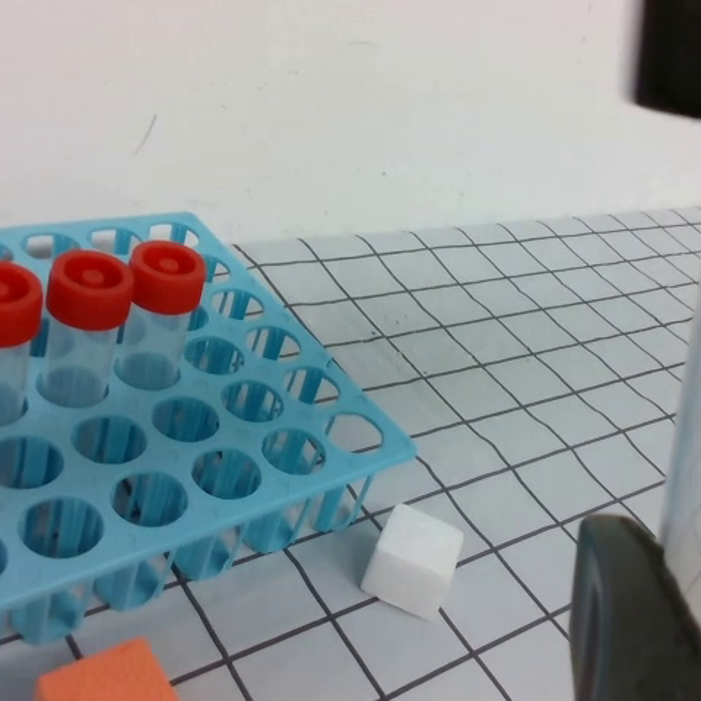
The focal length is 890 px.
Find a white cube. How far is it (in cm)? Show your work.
Location: (409, 573)
Edge pixels: (395, 605), (433, 517)
Span in pixels = √((433 − 395)² + (605 − 517)²) = 96 px
Physical span ≈ 4.1 cm
Depth = focal length × physical span ÷ span in pixels = 890 × 4.1 ÷ 96 = 38.0 cm
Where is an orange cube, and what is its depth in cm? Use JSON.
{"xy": [124, 672], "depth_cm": 28.3}
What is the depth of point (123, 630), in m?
0.337
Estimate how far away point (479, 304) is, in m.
0.643
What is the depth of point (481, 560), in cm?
42.5
